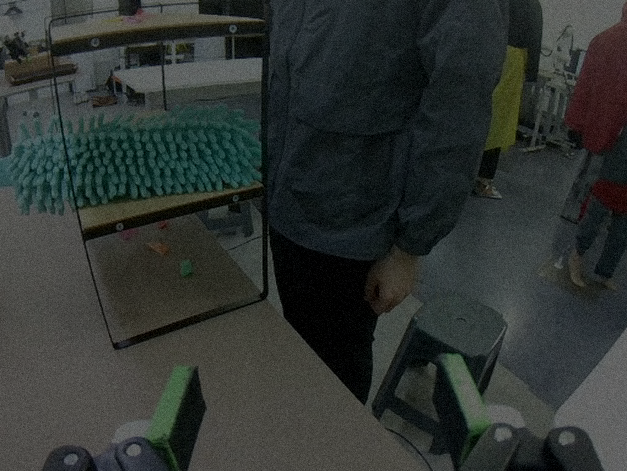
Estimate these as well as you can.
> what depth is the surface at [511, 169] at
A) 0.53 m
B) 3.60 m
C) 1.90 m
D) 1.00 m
B
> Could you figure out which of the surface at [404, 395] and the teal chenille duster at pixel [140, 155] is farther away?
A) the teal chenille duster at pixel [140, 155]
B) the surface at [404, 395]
B
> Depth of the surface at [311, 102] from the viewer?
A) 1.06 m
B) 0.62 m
B
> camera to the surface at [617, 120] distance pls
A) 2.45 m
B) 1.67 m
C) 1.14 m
B
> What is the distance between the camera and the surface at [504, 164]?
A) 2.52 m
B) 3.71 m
B
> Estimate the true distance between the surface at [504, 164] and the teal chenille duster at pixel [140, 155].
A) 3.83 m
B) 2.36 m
A
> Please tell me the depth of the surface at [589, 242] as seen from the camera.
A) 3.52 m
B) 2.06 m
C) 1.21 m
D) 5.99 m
B
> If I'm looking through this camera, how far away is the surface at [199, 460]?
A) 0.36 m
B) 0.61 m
A
